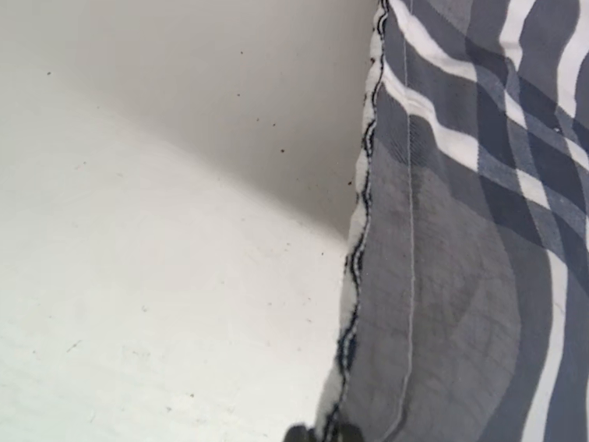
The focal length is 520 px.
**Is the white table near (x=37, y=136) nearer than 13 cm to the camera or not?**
No.

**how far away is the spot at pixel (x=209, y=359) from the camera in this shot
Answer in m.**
0.234 m.

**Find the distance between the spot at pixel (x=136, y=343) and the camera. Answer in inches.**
9.0 in.

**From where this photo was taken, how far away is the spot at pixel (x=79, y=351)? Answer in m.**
0.223 m.

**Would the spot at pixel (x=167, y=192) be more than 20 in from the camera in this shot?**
No.

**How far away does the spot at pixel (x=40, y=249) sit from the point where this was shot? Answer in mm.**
218 mm.

